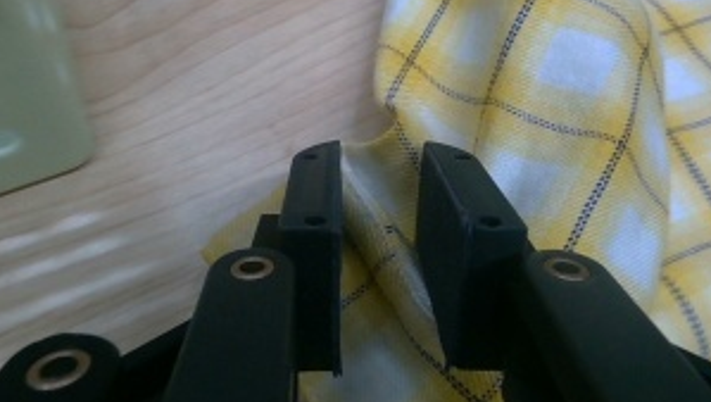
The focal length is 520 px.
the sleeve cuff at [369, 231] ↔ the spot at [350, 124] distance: 39 millimeters.
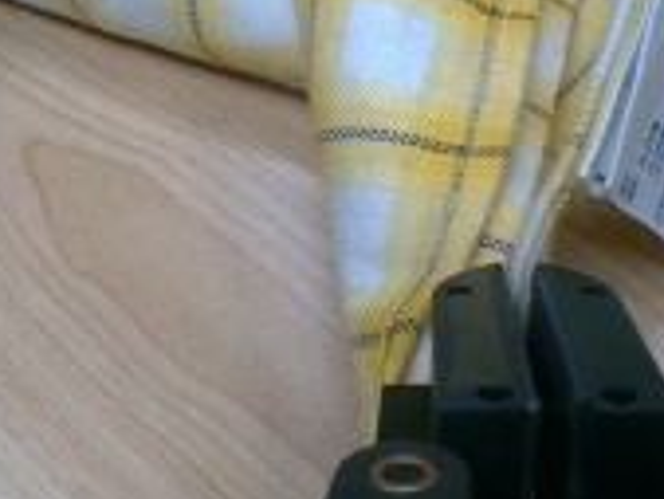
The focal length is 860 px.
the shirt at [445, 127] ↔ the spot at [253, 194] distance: 60 millimeters.
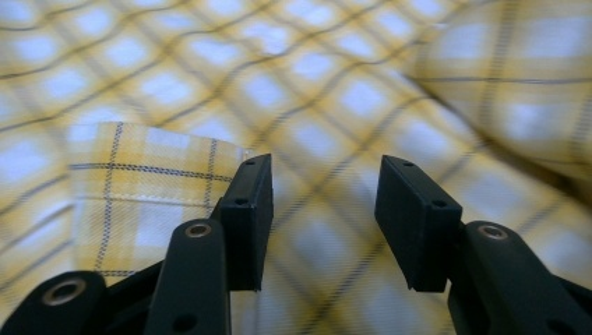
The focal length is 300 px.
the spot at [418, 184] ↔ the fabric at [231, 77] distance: 96 millimeters.
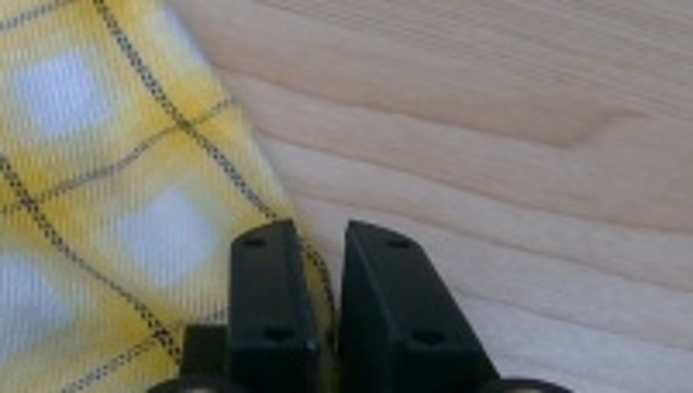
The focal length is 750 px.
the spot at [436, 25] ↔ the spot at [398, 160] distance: 34 millimeters.
